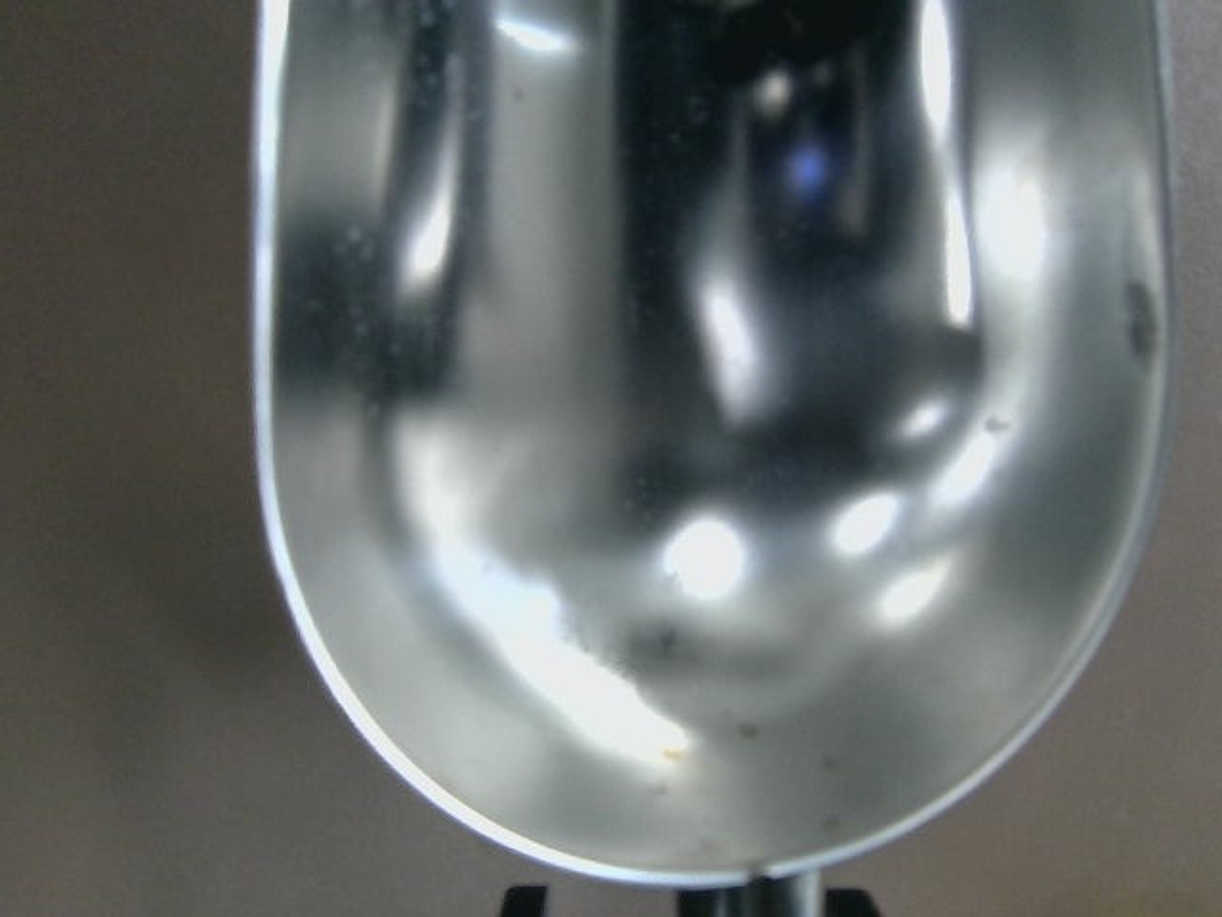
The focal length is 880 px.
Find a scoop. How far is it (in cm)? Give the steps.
Pixel: (715, 354)
Edges: (258, 457), (1159, 457)
Span in pixels = 1159 - 258 = 901 px
Actual span ~ 9.8 cm
Depth = focal length * actual span / span in pixels = 880 * 9.8 / 901 = 9.6 cm
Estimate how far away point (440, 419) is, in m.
0.09
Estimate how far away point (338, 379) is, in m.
0.08
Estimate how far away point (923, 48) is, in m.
0.09
